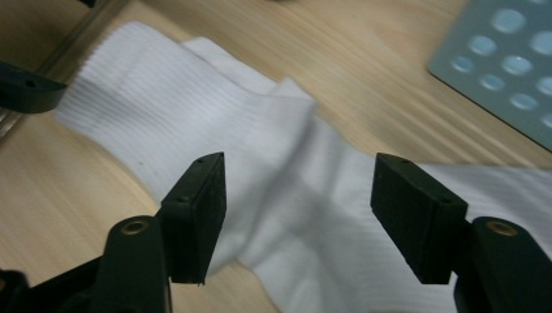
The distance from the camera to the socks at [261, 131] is 14.3 centimeters.
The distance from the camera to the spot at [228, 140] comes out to 14.6 centimeters.
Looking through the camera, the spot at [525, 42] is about 10.2 centimeters away.
